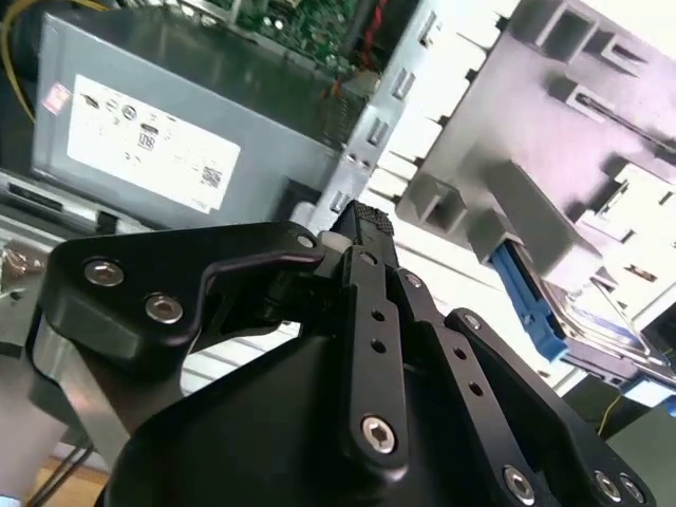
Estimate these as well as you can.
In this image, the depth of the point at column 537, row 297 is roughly twenty-nine centimetres.
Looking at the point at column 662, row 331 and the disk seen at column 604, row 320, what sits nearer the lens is the disk seen at column 604, row 320.
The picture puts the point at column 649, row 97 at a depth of thirty-two centimetres.
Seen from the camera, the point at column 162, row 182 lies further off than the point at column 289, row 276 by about ten centimetres.
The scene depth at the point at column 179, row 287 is eight centimetres.
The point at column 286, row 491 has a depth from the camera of six centimetres.
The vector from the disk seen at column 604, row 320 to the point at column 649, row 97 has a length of eighteen centimetres.
